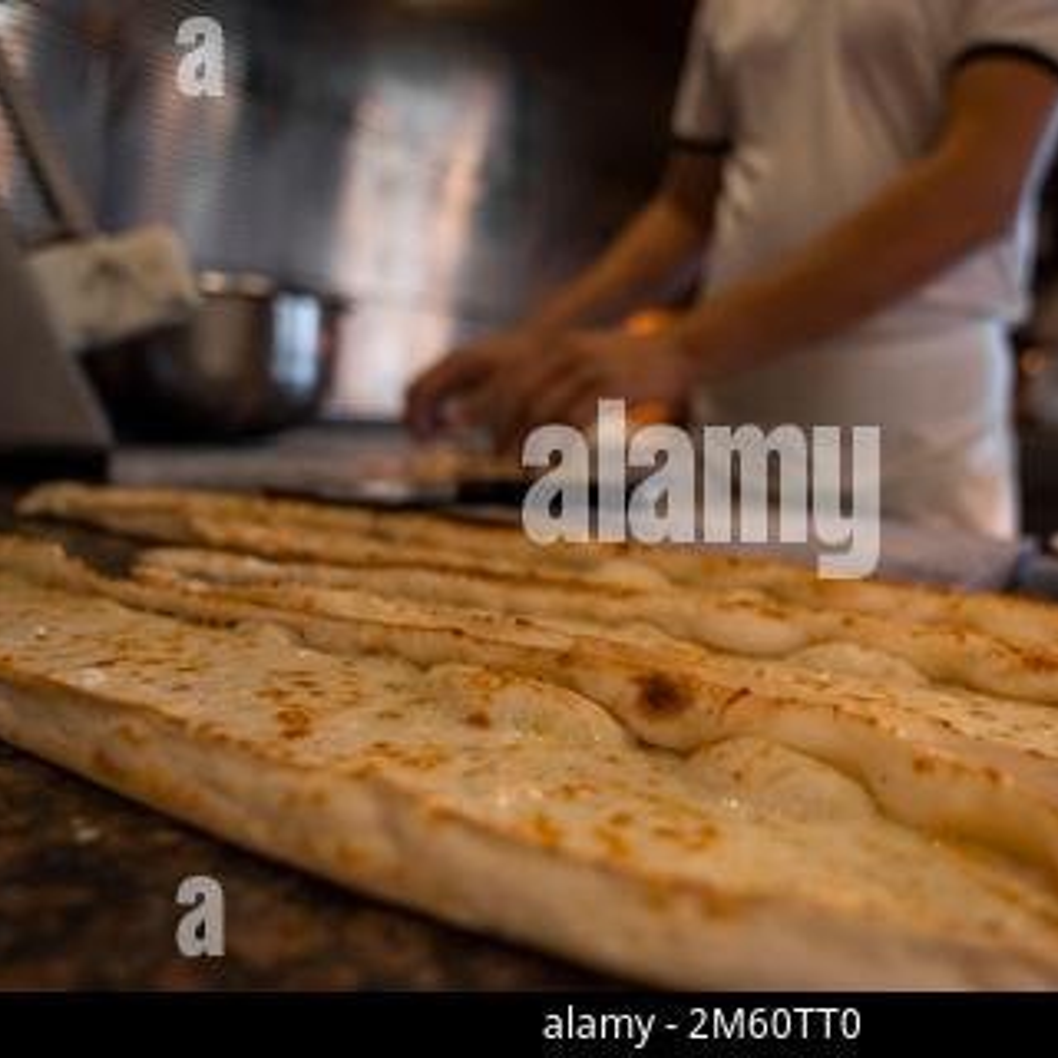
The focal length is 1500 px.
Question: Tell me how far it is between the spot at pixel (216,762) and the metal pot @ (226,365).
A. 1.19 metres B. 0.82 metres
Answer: B

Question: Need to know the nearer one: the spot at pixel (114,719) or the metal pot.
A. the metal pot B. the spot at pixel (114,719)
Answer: B

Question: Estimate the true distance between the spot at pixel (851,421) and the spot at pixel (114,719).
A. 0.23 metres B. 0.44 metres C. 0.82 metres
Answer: C

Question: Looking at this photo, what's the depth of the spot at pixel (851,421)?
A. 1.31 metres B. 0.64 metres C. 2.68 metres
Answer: A

